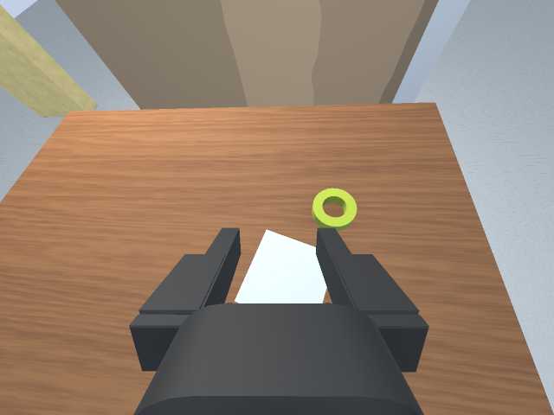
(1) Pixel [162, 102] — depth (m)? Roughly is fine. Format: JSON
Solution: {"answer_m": 0.64}
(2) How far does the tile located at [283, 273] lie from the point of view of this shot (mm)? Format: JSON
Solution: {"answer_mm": 257}
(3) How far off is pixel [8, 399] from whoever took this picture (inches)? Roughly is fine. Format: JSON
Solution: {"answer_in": 9}
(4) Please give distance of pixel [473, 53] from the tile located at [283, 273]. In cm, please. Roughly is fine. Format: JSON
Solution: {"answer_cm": 273}
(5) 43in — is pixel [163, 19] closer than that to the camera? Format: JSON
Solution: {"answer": true}
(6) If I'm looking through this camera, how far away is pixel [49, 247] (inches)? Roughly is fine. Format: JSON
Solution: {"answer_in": 12}
